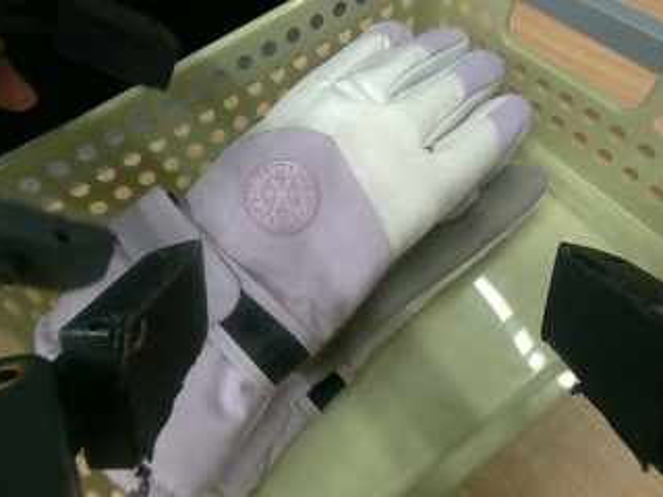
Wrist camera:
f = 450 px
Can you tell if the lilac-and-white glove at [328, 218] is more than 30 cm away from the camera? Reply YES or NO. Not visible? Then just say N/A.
NO

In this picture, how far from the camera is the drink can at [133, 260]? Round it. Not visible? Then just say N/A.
N/A

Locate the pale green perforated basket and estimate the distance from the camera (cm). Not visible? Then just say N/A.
[620, 135], 21 cm

